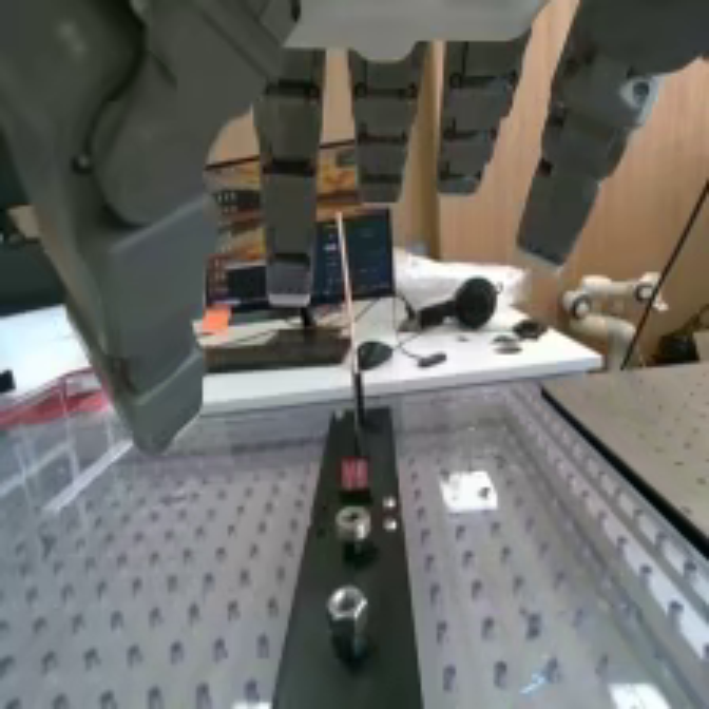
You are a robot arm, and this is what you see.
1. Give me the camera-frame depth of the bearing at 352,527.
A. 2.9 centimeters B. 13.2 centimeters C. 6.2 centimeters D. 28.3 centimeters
D.
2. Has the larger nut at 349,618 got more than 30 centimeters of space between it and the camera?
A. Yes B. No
B.
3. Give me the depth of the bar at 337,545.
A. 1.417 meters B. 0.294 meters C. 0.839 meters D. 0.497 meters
B.
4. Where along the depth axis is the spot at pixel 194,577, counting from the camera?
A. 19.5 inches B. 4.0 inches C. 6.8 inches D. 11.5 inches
D.
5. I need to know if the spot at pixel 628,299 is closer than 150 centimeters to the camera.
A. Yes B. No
B.
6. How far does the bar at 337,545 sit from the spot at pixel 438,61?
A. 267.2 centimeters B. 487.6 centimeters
A.
